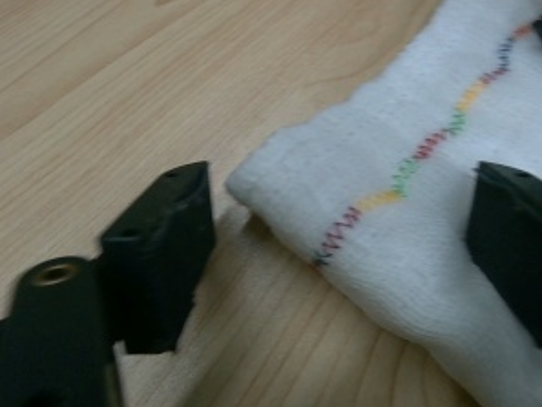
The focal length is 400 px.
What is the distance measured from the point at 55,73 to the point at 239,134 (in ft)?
0.208

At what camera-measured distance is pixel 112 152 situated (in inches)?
4.72

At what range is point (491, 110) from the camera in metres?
0.100

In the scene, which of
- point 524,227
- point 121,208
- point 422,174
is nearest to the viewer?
point 524,227

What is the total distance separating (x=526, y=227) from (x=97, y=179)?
0.107 metres

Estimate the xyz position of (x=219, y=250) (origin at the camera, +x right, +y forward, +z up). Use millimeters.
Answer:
(-13, 106, -12)

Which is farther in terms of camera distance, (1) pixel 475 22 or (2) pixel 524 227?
(1) pixel 475 22

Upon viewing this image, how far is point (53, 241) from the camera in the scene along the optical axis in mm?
110

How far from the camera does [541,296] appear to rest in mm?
62

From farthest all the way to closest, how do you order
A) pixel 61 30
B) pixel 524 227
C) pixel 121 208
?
pixel 61 30 → pixel 121 208 → pixel 524 227

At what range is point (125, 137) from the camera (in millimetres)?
122

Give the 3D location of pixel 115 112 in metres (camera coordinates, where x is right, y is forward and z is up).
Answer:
(-0.047, 0.126, 0.028)

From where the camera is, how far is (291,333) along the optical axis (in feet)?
0.317

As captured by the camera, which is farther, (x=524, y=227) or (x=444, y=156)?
(x=444, y=156)

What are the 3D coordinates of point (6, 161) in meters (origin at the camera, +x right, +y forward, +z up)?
(-0.074, 0.120, 0.012)

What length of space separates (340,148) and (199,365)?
0.060 meters

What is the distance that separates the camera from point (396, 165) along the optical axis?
0.287ft

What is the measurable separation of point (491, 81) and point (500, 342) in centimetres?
8.0

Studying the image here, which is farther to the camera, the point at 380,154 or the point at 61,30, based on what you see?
the point at 61,30

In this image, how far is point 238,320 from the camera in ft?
0.324

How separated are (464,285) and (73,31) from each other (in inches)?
5.63

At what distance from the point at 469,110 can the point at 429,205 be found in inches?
1.39

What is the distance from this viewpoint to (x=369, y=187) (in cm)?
8.2
